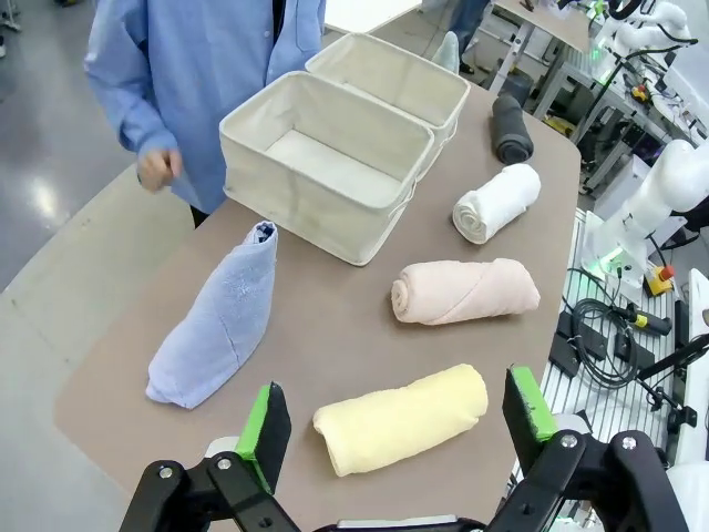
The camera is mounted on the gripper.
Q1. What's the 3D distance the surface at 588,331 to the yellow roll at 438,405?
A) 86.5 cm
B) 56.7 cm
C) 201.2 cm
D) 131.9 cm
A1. B

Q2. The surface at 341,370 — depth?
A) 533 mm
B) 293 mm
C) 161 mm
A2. A

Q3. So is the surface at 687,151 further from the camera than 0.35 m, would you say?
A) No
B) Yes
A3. B

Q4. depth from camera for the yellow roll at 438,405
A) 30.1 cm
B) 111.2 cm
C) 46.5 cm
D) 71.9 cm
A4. C

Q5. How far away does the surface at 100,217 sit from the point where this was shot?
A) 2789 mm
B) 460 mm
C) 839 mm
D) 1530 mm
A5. D

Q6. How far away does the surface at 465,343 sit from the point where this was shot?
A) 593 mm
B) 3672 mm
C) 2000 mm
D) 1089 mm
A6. A

